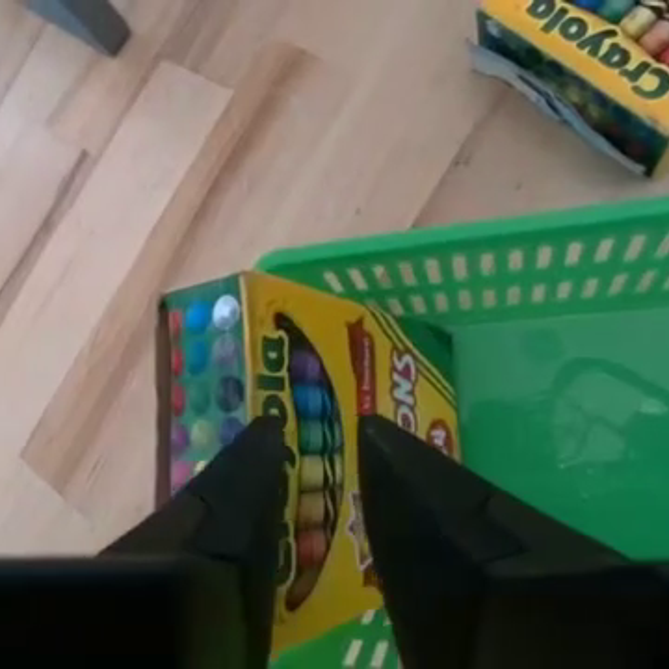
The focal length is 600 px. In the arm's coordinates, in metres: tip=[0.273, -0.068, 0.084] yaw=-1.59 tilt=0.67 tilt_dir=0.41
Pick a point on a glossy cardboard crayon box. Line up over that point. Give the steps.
Glossy cardboard crayon box: pixel (283, 352)
Going straight down, the gripper lands at: (329, 446)
Gap right in the image: about -0.006 m
Gap up in the image: about 0.017 m
Image right, in the arm's axes = (cos(yaw), sin(yaw)) = (cos(-1.59), sin(-1.59)) = (-0.019, -1.000)
Image up, in the arm's axes = (-sin(yaw), cos(yaw)) = (1.000, -0.019)
Move = gap right * image right + gap up * image up = -0.006 * (-0.019, -1.000) + 0.017 * (1.000, -0.019) = (0.017, 0.006) m
New position = tip + move = (0.273, -0.068) + (0.017, 0.006) = (0.290, -0.062) m
Length of the move = sqrt(0.017^2 + 0.006^2) = 0.018 m
Lined up to begin with (within 0.02 m)? 0.018 < 0.02, so yes
